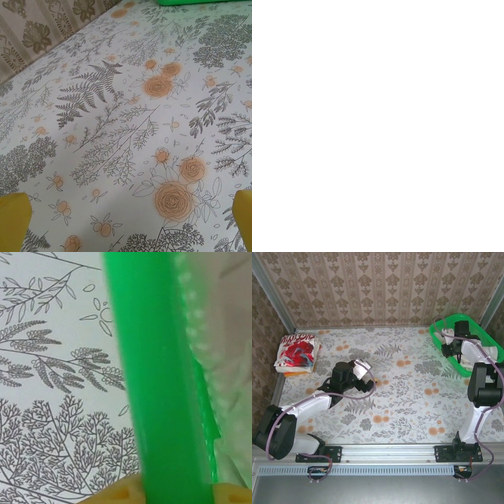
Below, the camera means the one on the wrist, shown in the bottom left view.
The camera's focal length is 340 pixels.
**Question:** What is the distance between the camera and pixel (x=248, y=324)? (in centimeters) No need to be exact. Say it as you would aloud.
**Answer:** eighteen centimetres

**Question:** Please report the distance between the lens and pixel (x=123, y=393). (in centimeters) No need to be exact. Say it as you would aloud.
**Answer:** eighteen centimetres

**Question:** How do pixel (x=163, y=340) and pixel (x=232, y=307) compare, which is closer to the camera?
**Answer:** pixel (x=163, y=340)

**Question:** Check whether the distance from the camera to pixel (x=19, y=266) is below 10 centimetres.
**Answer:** no

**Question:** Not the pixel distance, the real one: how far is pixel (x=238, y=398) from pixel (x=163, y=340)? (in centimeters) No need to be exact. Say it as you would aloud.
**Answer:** eleven centimetres

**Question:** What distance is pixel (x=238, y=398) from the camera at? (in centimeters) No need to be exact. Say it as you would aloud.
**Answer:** seventeen centimetres

